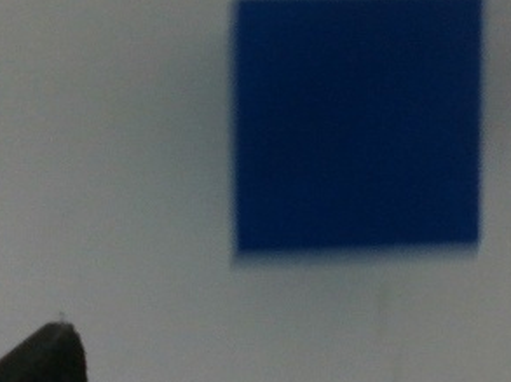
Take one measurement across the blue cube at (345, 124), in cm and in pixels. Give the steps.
True size ~ 4.9 cm
Opposite edges: (234, 124), (480, 124)
Size in the image = 480 - 234 = 246 px
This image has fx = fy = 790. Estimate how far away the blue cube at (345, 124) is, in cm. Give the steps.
Depth = focal length * true size / size in the image = 790 * 4.9 / 246 = 15.7 cm
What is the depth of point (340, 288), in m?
0.21
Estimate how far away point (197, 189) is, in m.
0.20
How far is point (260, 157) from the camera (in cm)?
15.3
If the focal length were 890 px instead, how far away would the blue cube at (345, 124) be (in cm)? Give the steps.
Depth = focal length * true size / size in the image = 890 * 4.9 / 246 = 17.7 cm
